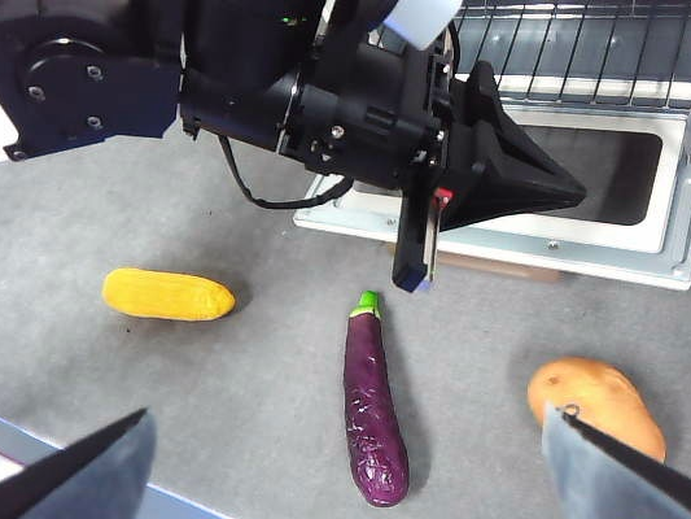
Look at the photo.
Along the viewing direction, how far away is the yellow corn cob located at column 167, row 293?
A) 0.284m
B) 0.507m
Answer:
B
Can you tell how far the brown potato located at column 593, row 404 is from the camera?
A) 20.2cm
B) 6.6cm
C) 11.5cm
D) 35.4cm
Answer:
D
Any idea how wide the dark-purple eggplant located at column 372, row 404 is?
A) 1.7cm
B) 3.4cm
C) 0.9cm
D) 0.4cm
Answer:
B
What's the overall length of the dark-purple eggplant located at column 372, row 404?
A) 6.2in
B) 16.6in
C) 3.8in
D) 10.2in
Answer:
A
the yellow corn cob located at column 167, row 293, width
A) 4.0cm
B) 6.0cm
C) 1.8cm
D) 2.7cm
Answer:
A
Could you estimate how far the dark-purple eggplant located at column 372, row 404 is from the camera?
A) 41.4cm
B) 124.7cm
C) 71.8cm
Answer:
A
